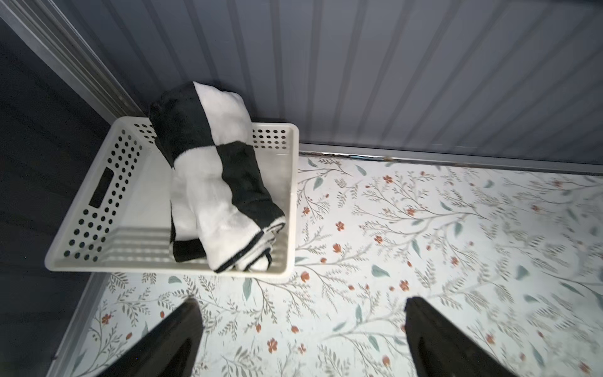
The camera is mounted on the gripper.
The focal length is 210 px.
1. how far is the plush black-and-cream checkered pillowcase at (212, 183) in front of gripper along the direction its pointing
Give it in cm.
That'd be 18.3cm.
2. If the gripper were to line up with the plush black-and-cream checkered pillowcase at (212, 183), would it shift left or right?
Hmm, left.
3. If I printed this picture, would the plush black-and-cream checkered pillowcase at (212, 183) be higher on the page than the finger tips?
Yes.
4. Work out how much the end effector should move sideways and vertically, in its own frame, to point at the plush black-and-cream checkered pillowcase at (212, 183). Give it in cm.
Shift 11.4cm left and 3.1cm down.
